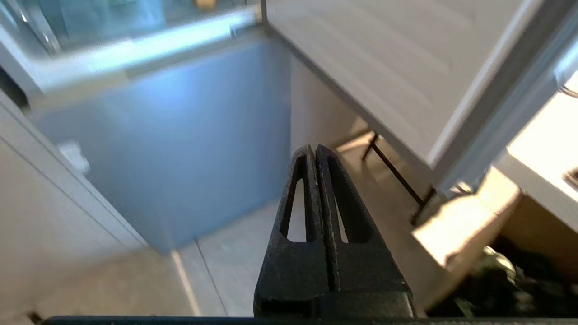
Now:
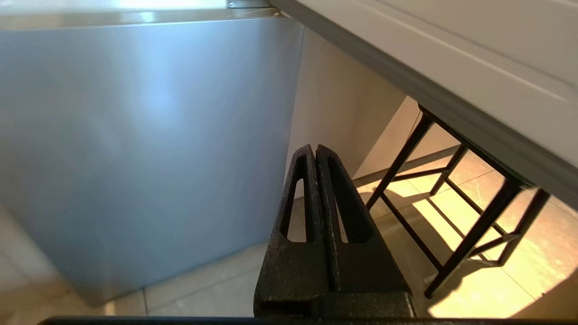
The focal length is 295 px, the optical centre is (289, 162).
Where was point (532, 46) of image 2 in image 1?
[401, 104]
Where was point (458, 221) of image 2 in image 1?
hidden
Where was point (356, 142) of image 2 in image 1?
[347, 107]
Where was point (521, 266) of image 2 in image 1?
[492, 193]
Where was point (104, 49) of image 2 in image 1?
[158, 88]
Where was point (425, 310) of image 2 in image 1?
[409, 233]
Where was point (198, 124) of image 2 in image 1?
[223, 122]
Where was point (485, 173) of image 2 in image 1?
hidden
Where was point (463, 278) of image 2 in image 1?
[442, 207]
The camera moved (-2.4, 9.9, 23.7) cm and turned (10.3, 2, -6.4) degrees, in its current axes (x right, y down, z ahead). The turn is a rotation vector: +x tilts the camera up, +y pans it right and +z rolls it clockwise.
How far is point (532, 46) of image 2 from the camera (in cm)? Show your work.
Match in image 1: (401, 104)
Lens distortion: small
Without the rotation = (401, 104) rotated by (-10.3, -2, 6.4) degrees = (390, 170)
Parallax in x = 390 - 532 = -142 px
Pixels from centre = 390 - 289 = 101 px
Depth = (focal length * move right - pixels from centre * move ahead) / parallax = (295 * (-2.4) - 101 * 23.7) / (-142) = (-708 - 2393.7) / (-142) = -3101.7 / (-142) = 21.8 cm
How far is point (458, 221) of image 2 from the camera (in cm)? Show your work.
Match in image 1: hidden, so can't triangulate
Depth by eye ~ 131.5 cm
